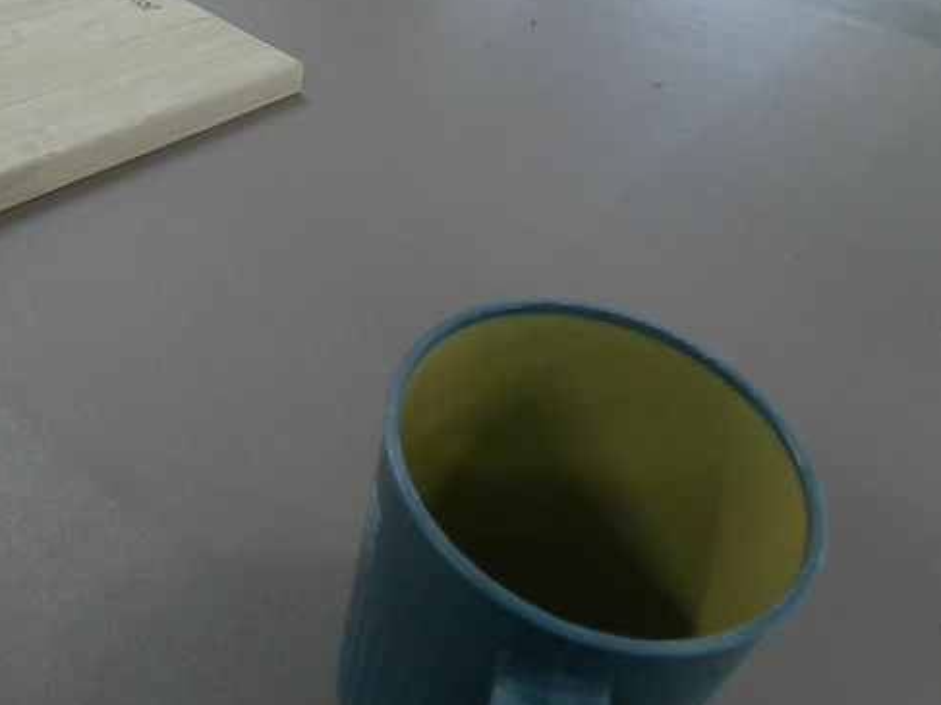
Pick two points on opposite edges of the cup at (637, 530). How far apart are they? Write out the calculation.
Actual size ≈ 8.1 cm
Edges: (366, 530), (824, 530)
Size in pixels = 824 − 366 = 458 px
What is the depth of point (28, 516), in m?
0.25
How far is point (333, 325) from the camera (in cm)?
32.6
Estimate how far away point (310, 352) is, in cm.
31.3
